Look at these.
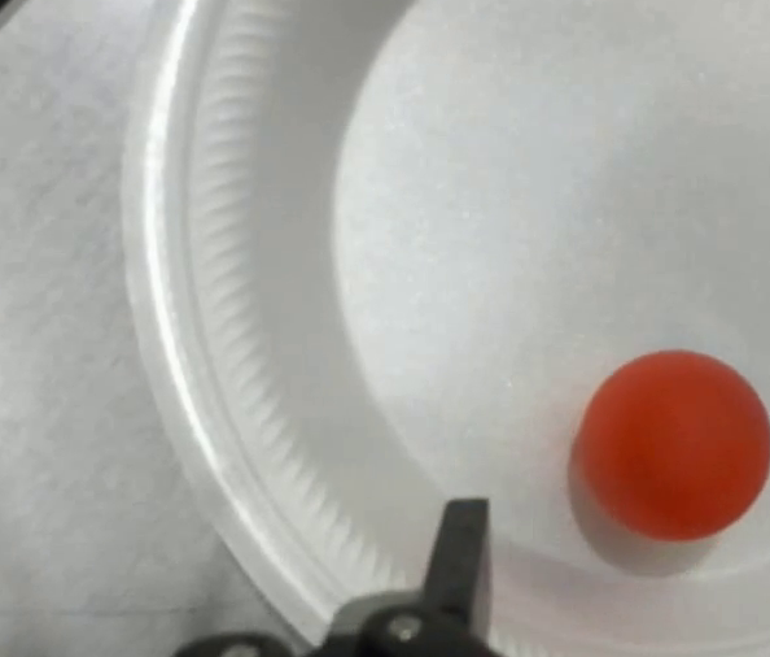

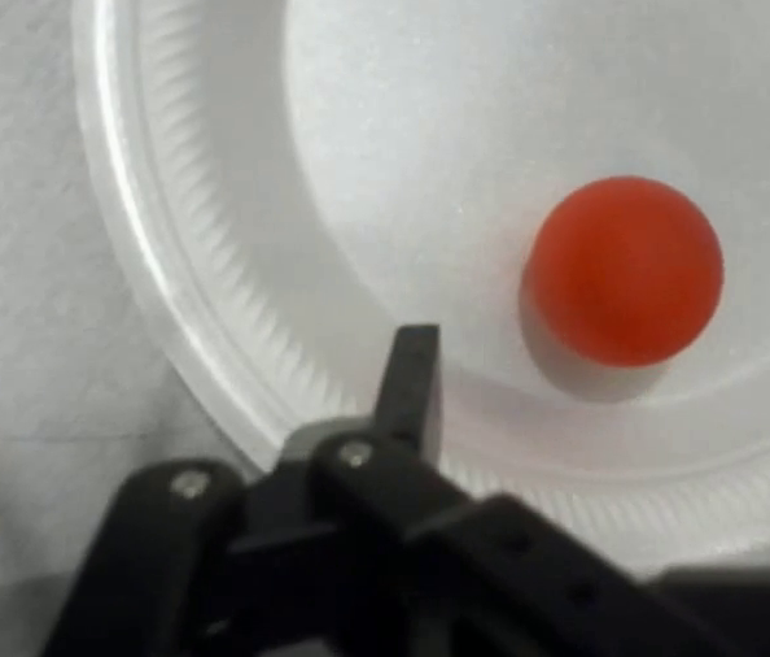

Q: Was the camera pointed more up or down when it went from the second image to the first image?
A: up
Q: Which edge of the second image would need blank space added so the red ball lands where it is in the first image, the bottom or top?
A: top
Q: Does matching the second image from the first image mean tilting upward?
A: no
